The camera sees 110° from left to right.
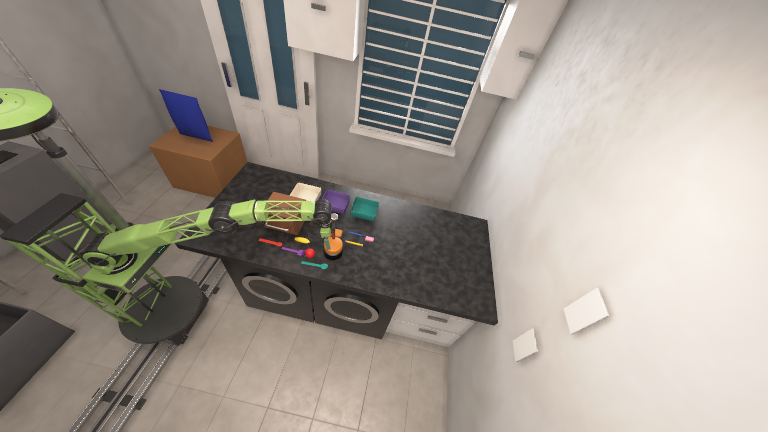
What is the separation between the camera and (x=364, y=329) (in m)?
2.185

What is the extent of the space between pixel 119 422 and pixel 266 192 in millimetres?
1679

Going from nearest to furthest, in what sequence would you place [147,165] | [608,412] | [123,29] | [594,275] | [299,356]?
[608,412], [594,275], [299,356], [123,29], [147,165]

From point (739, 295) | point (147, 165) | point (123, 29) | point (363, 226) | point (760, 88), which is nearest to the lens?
point (739, 295)

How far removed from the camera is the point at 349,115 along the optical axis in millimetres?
2877

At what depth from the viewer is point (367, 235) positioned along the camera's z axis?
1849 mm

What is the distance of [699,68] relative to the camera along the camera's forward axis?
777mm

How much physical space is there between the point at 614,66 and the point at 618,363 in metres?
1.135

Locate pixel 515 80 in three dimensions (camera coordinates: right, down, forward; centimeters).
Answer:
(98.5, -101.5, 203.1)

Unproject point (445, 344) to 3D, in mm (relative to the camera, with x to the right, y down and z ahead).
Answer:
(519, 1084, 2288)

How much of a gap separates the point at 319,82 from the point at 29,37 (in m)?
2.196

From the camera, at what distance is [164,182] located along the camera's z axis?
3041mm

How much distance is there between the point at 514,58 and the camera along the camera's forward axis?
1932 mm

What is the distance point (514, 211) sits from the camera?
1704mm

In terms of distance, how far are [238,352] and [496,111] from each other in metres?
3.007

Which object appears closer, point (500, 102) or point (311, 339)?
point (311, 339)

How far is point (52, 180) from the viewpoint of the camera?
2079 millimetres

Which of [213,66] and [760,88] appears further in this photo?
[213,66]

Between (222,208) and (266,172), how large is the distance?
2.941 feet

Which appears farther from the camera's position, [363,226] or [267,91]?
[267,91]

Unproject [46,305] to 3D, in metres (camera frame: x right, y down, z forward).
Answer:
(-2.586, 0.686, 2.077)

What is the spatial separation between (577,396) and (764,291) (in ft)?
1.983

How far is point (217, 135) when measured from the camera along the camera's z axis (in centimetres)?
285.9
